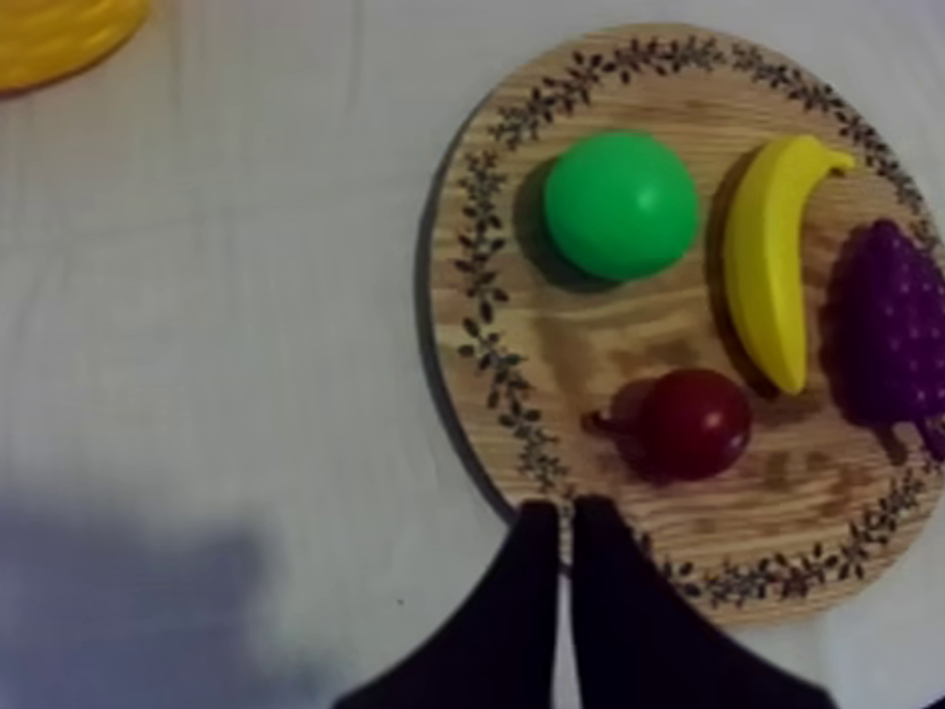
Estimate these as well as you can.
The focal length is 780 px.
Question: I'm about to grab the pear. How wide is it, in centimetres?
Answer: 7.0

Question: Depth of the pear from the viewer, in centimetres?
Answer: 33.2

